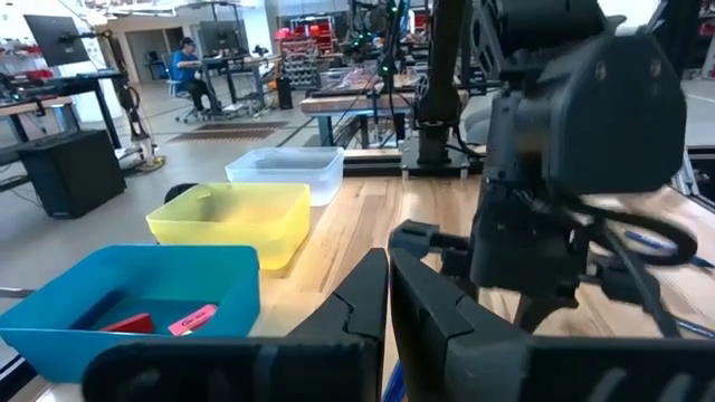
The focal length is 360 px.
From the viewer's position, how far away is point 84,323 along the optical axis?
362 millimetres

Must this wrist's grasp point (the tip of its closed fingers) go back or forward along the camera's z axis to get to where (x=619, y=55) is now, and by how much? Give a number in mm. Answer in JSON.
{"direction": "forward", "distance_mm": 35}

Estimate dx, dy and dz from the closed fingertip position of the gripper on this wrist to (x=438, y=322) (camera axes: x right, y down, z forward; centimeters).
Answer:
(0.4, 0.1, -4.7)

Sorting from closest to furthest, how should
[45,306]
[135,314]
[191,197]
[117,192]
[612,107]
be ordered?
1. [612,107]
2. [45,306]
3. [135,314]
4. [191,197]
5. [117,192]

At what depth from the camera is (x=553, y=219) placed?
0.673 feet

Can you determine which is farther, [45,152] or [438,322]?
[45,152]

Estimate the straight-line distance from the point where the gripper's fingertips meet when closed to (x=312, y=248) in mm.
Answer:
381

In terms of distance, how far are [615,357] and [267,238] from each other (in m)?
0.402

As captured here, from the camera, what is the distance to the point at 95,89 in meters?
3.458

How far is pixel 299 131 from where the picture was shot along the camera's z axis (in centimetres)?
444.3

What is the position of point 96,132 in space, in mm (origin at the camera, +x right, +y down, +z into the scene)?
(-2157, -588, 2935)

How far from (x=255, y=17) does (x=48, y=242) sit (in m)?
3.724

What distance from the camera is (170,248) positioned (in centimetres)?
37.8

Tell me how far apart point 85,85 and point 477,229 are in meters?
4.288

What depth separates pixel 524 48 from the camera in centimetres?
21.3

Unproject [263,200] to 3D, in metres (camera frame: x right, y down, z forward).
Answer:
(-0.144, -0.005, 0.540)

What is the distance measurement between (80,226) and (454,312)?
328.7cm

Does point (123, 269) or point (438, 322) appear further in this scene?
point (123, 269)

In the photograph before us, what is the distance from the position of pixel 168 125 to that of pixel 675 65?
5.688 metres

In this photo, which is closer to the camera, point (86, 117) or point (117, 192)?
point (117, 192)

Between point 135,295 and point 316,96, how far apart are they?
151.9cm

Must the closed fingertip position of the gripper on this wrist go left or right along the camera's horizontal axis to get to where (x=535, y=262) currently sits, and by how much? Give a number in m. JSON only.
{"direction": "right", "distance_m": 0.091}

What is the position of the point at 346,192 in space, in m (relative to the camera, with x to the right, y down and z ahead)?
(-0.023, -0.020, 0.644)

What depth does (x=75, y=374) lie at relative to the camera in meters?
0.299

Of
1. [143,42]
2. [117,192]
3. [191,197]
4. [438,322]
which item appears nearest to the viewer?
[438,322]

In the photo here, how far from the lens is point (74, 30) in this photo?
10.974 ft

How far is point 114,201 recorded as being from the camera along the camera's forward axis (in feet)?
9.841
